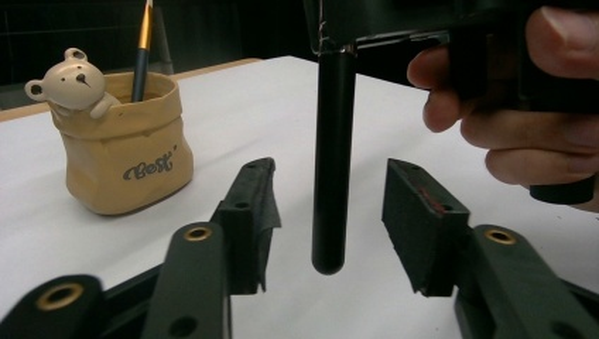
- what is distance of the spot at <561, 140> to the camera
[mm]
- 124mm
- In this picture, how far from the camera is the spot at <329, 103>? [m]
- 0.084m
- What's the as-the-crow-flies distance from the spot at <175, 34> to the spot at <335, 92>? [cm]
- 189.6cm
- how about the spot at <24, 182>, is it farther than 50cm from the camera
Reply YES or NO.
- NO
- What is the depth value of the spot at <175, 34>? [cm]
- 168.8cm
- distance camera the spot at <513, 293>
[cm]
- 5.3cm
